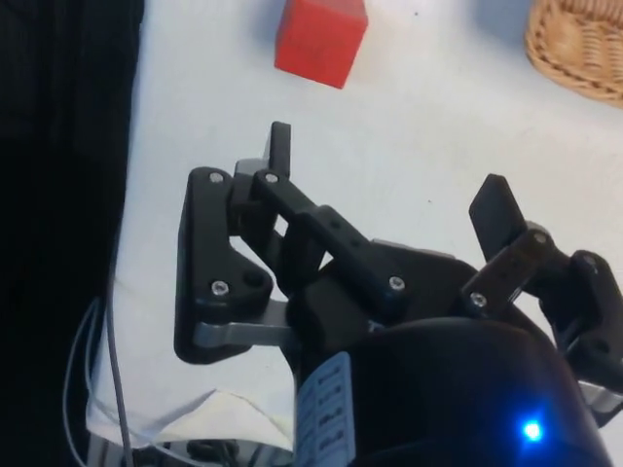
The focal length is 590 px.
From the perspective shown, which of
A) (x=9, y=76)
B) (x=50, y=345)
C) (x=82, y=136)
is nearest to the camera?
(x=50, y=345)

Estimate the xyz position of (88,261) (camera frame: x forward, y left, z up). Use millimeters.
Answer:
(1416, 536, -41)

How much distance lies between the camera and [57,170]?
4.431ft

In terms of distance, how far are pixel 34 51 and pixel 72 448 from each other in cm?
78.4

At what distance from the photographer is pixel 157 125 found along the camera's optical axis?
0.482 m

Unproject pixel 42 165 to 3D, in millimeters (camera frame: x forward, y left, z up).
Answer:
(1341, 609, 176)

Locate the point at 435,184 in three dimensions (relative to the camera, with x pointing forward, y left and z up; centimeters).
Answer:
(52.2, -10.8, 5.3)

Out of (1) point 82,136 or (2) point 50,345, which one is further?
(1) point 82,136

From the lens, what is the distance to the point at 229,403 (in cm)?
73.2

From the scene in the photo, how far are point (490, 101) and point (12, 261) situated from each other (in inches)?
42.16

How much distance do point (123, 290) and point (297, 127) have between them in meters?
0.261

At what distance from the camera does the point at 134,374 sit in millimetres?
697

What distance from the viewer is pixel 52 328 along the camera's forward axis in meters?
1.164

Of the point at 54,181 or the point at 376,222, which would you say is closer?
the point at 376,222

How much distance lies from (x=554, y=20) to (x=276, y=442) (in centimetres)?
60.7

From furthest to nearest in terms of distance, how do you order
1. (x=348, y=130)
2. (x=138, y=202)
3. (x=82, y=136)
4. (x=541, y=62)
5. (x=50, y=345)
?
(x=82, y=136), (x=50, y=345), (x=138, y=202), (x=348, y=130), (x=541, y=62)

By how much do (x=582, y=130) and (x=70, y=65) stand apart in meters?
1.049

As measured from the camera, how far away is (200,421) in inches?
29.55

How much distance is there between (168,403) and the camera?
737mm

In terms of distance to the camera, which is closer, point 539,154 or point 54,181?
point 539,154

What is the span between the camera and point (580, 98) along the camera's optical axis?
0.468m

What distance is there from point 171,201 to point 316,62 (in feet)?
0.679

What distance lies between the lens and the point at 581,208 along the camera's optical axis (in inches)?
21.29
